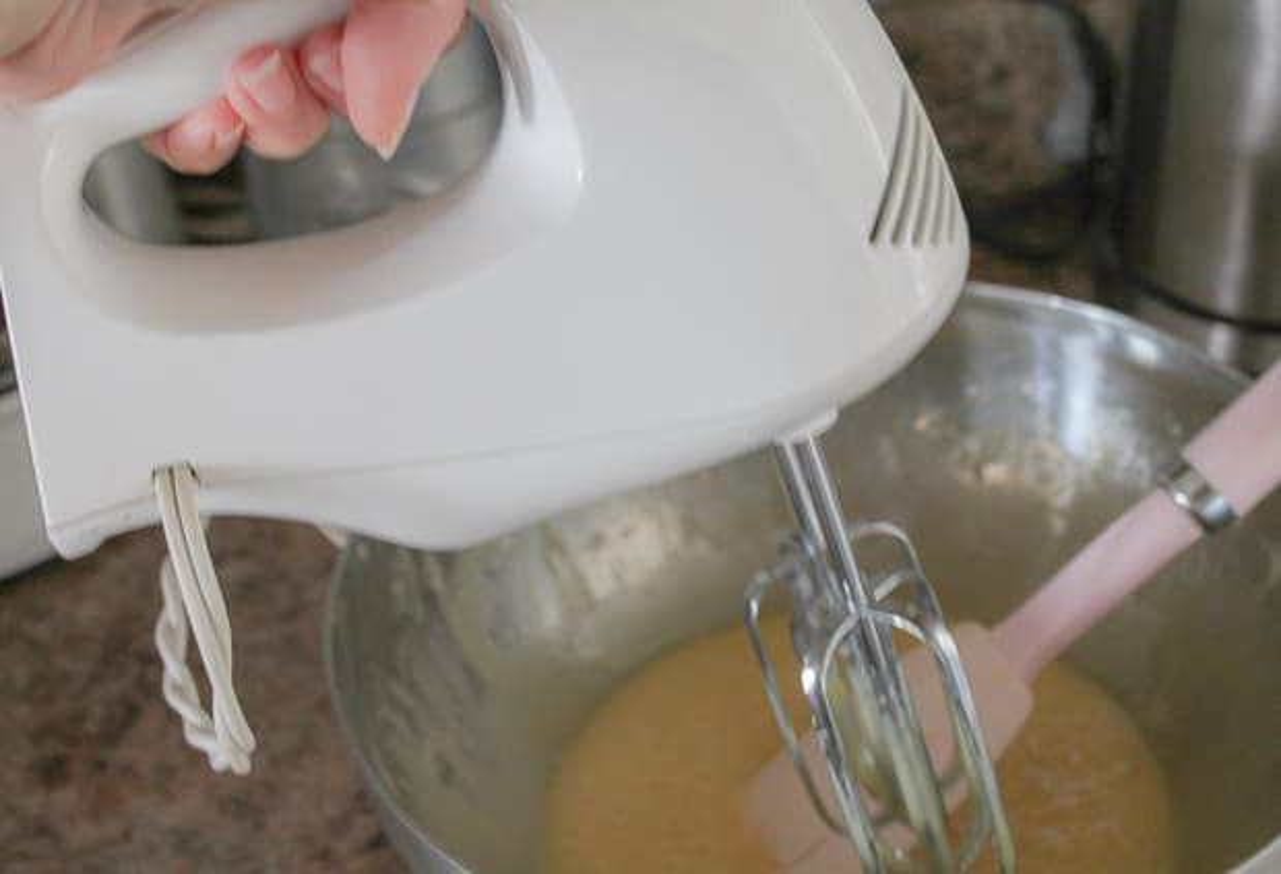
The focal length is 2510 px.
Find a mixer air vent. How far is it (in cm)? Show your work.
Location: (918, 186)
Edge pixels: (910, 87), (918, 244)
Apparent size = √((918 - 910)² + (244 - 87)²) = 157 px
Real size ≈ 3.2 cm
Depth = focal length · real size / apparent size = 2510 · 3.2 / 157 = 51.2 cm
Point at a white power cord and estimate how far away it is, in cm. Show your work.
Location: (205, 622)
Edge pixels: (168, 470), (222, 767)
Apparent size = √((222 - 168)² + (767 - 470)²) = 302 px
Real size ≈ 6.1 cm
Depth = focal length · real size / apparent size = 2510 · 6.1 / 302 = 50.7 cm
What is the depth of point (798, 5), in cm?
50.0
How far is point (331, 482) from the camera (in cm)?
51.2
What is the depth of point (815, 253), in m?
0.503
